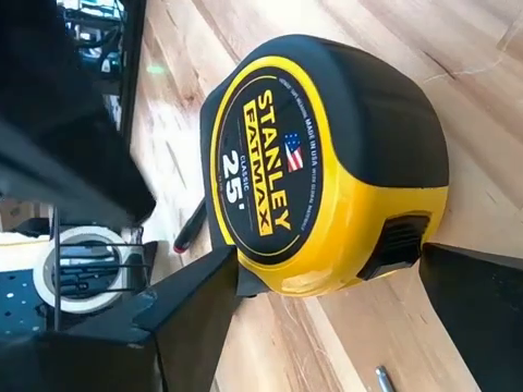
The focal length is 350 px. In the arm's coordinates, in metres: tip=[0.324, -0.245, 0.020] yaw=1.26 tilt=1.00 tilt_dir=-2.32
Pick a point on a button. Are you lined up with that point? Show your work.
Button: pixel (397, 242)
Where the gripper would land if lowered vertically: (336, 260)
Gap right in the image ≈ 0.022 m
Gap up in the image ≈ 0.007 m
Image right, in the arm's axes = (cos(yaw), sin(yaw)) = (cos(1.26), sin(1.26)) = (0.306, 0.952)
Image up, in the arm's axes = (-sin(yaw), cos(yaw)) = (-0.952, 0.306)
Move = gap right · image right + gap up · image up = 0.022 · (0.306, 0.952) + 0.007 · (-0.952, 0.306) = (0.000, 0.023) m
New position = tip + move = (0.324, -0.245) + (0.000, 0.023) = (0.324, -0.222) m
Distance to move = √(0.000² + 0.023²) = 0.023 m
Lined up (within 0.02 m)? 0.023 ≥ 0.02, so no
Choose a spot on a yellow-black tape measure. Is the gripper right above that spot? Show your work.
Yellow-black tape measure: pixel (312, 163)
Where the gripper would land if lowered vertically: (336, 260)
Gap right in the image ≈ 0.013 m (as if seen from straight overhead; perspective puts the point's pixel left of the landing spot)
Gap up in the image ≈ 0.027 m
Image right, in the arm's axes = (cos(yaw), sin(yaw)) = (cos(1.26), sin(1.26)) = (0.306, 0.952)
Image up, in the arm's axes = (-sin(yaw), cos(yaw)) = (-0.952, 0.306)
Move = gap right · image right + gap up · image up = 0.013 · (0.306, 0.952) + 0.027 · (-0.952, 0.306) = (-0.022, 0.021) m
New position = tip + move = (0.324, -0.245) + (-0.022, 0.021) = (0.302, -0.224) m
Distance to move = √((-0.022)² + 0.021²) = 0.030 m
Lined up (within 0.02 m)? 0.030 ≥ 0.02, so no
